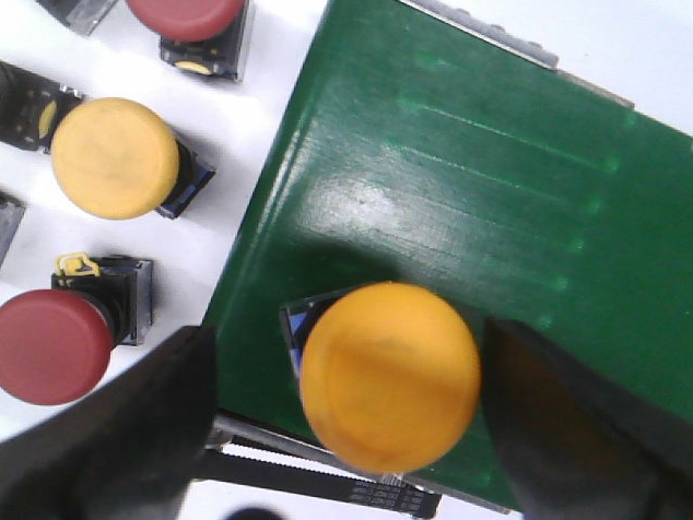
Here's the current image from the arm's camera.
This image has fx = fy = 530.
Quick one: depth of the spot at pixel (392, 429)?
4.5 inches
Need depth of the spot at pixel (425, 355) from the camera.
4.5 inches
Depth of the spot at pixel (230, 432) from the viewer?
7.4 inches
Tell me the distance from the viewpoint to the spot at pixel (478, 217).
7.3 inches
